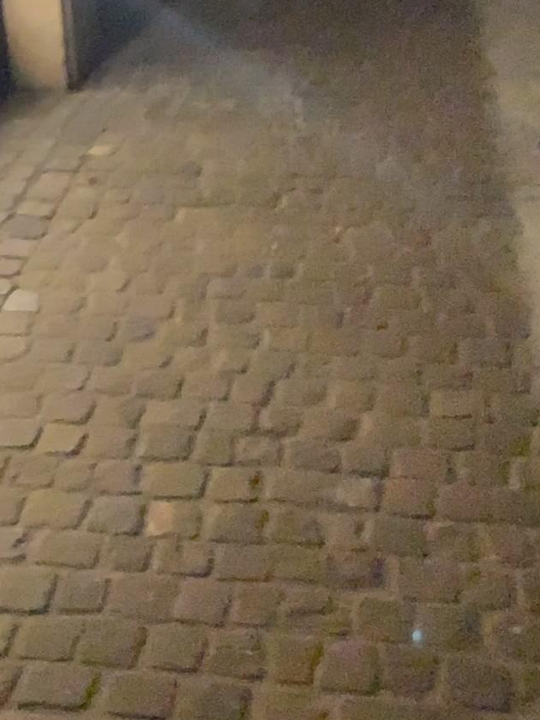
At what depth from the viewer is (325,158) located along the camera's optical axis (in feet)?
11.9

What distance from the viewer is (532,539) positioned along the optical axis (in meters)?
2.25

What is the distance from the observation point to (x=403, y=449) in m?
2.47

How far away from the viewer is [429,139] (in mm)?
3730

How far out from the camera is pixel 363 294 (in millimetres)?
2960

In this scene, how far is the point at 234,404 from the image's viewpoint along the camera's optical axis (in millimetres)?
2592

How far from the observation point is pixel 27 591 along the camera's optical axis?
213 centimetres

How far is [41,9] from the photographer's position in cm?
402

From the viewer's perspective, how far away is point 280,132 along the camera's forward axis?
3796 millimetres

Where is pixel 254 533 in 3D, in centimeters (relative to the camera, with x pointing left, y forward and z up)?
(3, 226, -28)
